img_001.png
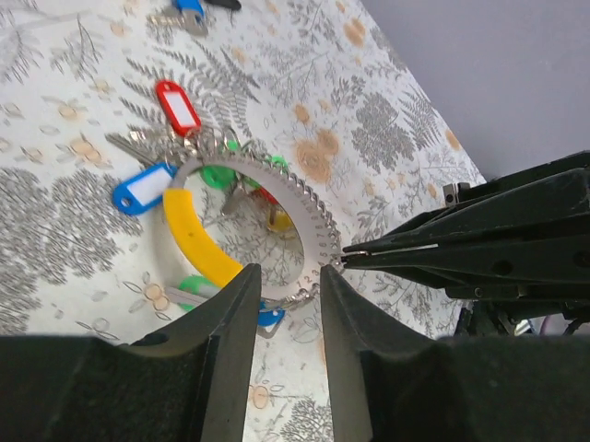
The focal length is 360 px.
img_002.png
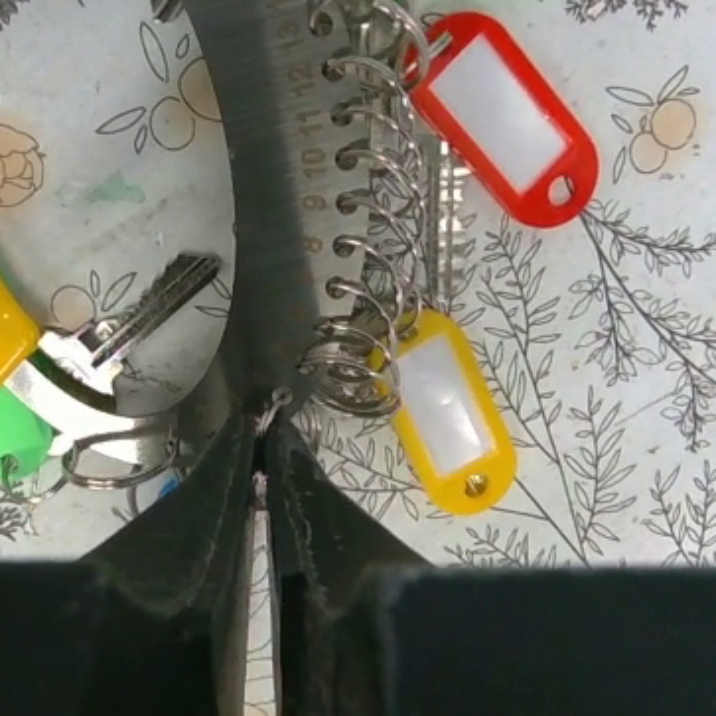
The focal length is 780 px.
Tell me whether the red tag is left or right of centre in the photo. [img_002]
right
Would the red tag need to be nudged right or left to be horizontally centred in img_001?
right
